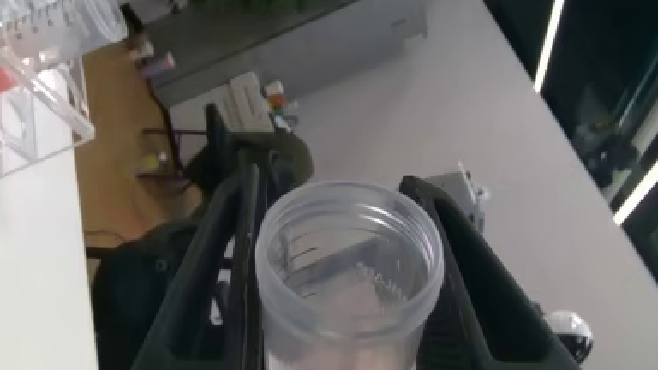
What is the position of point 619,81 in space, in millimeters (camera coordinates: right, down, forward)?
(2209, -785, 4454)

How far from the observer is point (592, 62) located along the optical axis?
458.9cm

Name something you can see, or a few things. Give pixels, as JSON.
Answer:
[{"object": "tube", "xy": [348, 298]}]

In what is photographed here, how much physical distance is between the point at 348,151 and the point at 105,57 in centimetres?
156.0

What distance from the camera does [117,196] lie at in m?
2.251

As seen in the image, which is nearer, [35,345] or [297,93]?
[35,345]

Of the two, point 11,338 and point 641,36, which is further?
point 641,36

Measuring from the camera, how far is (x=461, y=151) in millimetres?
3439

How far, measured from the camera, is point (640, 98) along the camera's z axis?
4.064 metres

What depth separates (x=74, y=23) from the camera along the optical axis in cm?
28.3

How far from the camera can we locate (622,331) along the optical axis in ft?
9.386

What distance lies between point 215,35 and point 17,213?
3157 mm

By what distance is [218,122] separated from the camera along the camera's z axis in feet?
9.077

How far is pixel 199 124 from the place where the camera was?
3.344 meters

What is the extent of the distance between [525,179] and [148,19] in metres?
2.481

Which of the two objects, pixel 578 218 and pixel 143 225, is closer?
pixel 143 225

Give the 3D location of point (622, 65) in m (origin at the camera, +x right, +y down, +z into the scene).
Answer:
(2.222, -0.897, 4.435)

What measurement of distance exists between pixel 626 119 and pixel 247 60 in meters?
2.820
